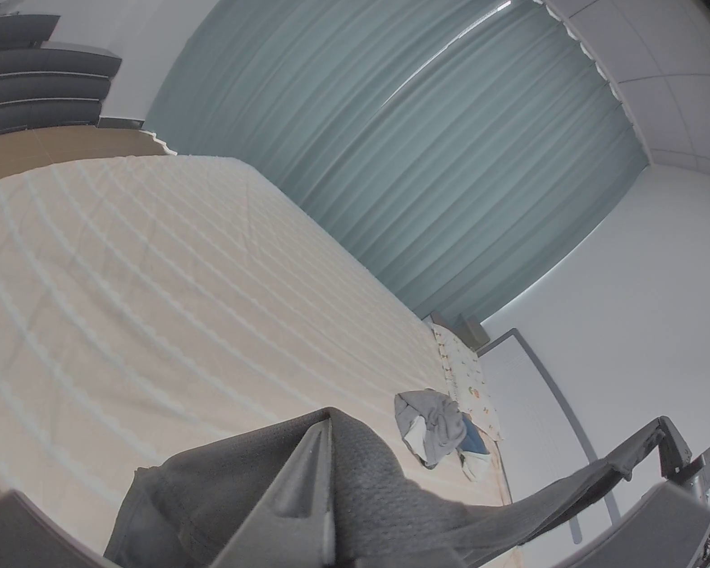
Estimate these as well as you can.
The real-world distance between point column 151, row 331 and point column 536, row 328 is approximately 188 cm.
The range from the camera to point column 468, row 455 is 67 cm.
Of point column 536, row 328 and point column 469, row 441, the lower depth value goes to point column 469, row 441.
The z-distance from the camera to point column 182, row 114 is 135 cm.
